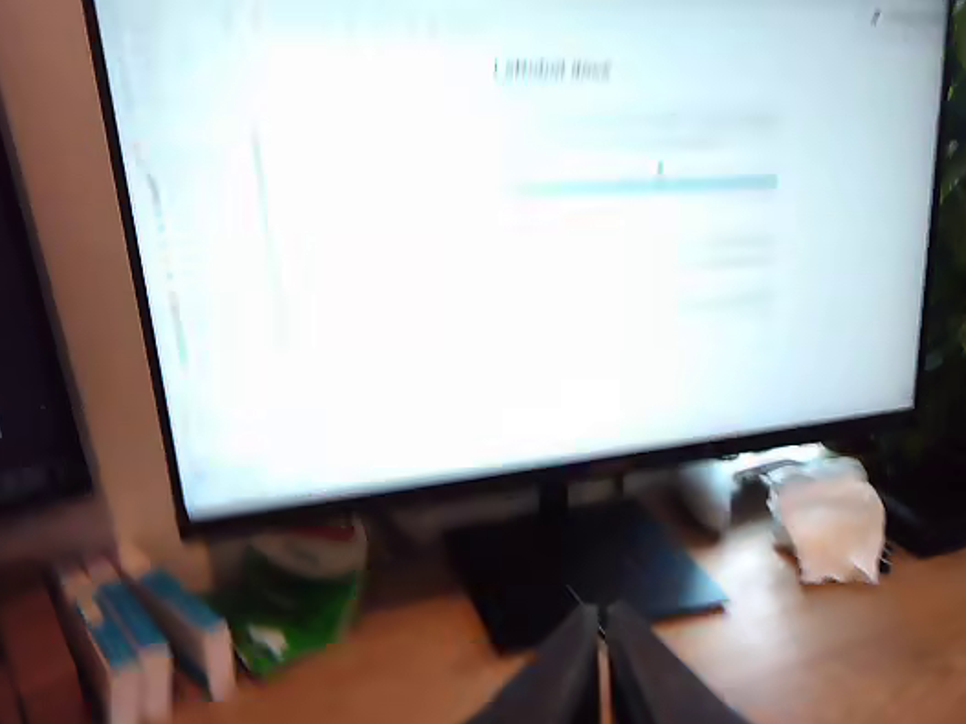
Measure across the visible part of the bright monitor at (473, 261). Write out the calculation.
Actual size ≈ 53.1 cm
Opposite edges: (134, 261), (926, 261)
Size in pixels = 926 − 134 = 792 px
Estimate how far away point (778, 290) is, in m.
0.589
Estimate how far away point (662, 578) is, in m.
0.646
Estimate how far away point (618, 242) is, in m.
0.534
